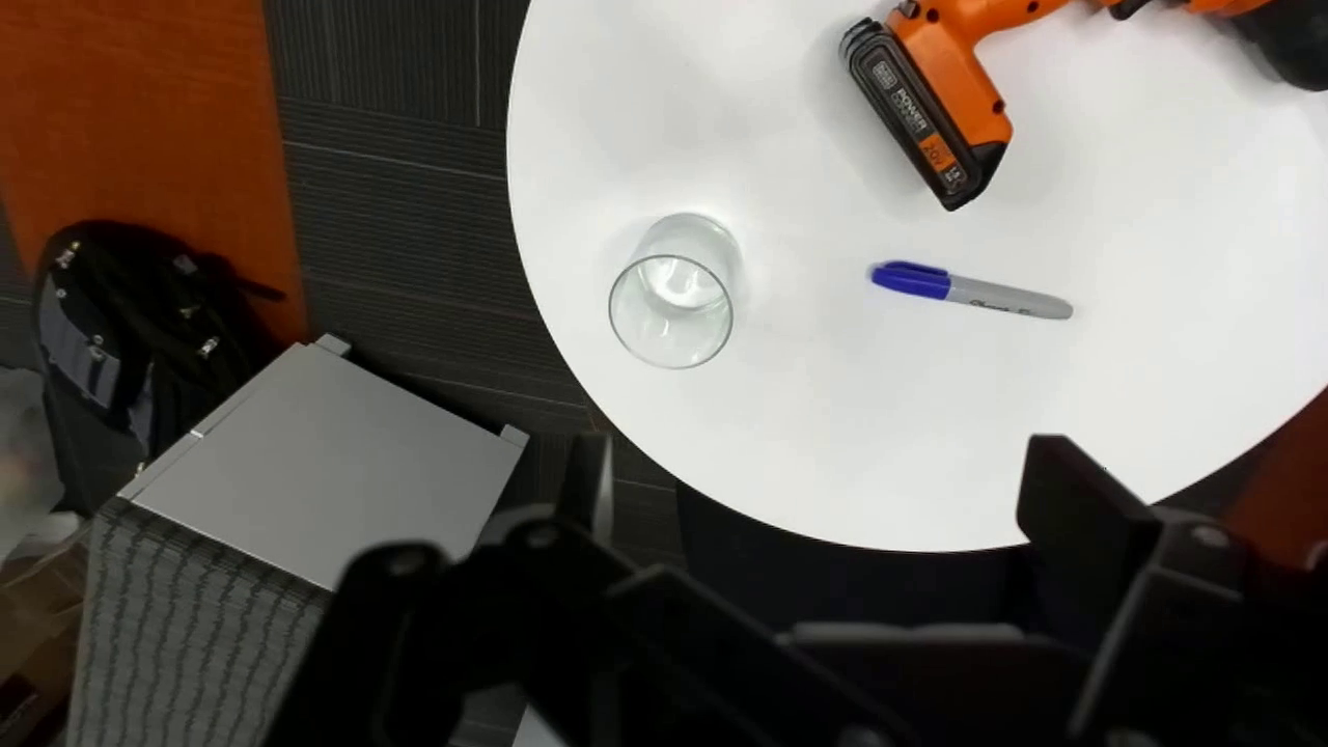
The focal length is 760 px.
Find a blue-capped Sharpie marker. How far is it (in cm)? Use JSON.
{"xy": [910, 278], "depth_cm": 52.8}
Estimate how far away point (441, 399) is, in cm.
152.3
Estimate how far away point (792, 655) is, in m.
0.083
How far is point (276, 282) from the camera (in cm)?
144.2
